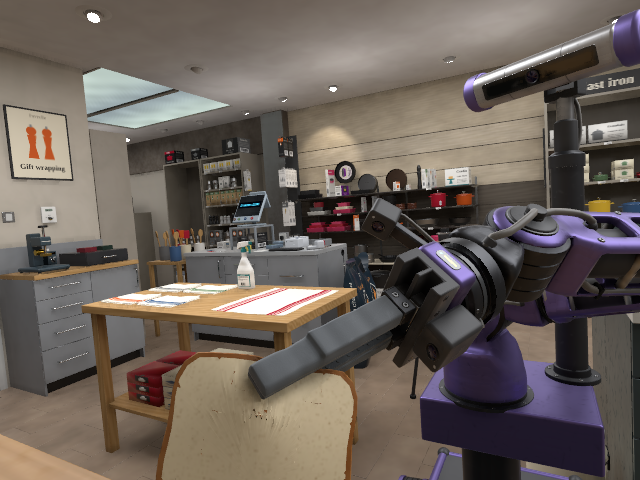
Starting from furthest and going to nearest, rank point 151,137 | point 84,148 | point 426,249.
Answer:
point 151,137 → point 84,148 → point 426,249

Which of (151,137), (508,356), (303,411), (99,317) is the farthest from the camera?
(151,137)

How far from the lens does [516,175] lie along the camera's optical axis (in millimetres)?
4585

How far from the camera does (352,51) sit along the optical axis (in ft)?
12.622

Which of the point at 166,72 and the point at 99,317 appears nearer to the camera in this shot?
the point at 99,317

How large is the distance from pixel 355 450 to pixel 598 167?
389.2 cm

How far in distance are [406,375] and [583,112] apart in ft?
11.072

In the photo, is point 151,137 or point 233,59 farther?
point 151,137

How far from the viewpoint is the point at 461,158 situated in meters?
4.848

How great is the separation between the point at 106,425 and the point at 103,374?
0.283m

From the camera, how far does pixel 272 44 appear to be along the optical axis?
11.690 ft

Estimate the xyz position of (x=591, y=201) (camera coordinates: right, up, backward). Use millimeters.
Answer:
(2661, 377, -3990)

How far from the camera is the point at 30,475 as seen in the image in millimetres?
532

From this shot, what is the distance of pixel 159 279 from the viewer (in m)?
7.604

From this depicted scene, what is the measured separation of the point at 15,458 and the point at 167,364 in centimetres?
181.1

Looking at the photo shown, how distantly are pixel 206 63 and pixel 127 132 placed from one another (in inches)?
132.02

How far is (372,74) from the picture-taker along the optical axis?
4.551m

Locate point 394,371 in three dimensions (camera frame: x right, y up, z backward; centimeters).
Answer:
(55.2, -97.4, -301.4)

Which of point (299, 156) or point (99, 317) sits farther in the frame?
point (299, 156)

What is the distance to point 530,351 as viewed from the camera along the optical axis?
3219 millimetres

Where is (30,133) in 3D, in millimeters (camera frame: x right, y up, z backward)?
(-2418, 889, -3400)

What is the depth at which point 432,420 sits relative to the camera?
70.9 centimetres

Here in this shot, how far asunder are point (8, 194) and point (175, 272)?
3581mm
